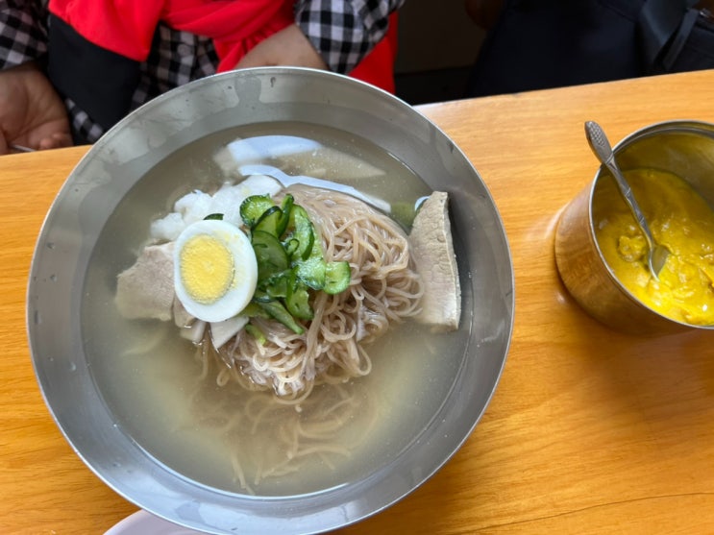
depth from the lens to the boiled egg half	36 centimetres
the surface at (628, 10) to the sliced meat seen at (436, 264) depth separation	7 centimetres
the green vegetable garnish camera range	36 centimetres
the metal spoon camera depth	35 centimetres
